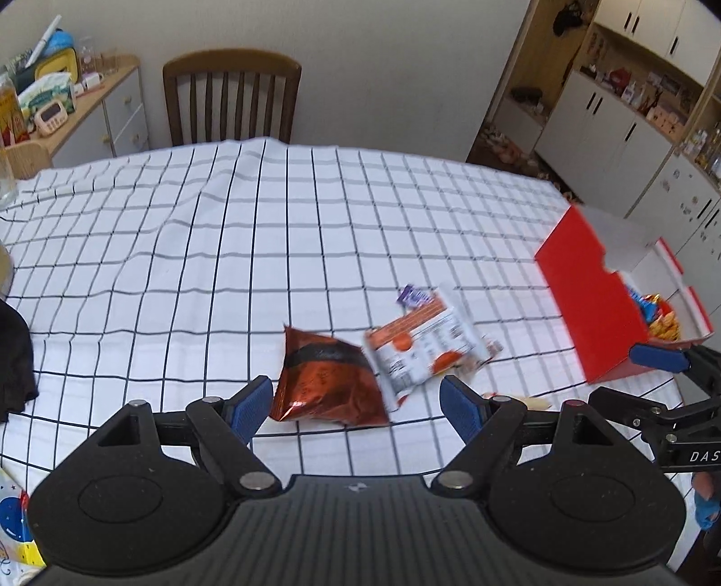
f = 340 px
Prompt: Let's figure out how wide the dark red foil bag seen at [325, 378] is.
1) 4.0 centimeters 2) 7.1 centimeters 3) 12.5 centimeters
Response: 2

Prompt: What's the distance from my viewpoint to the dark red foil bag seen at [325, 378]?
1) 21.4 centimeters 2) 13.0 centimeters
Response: 1

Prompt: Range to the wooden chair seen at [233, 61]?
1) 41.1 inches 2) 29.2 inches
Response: 2

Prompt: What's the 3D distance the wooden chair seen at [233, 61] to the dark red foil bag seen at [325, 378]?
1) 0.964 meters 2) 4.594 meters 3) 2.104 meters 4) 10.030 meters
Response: 1

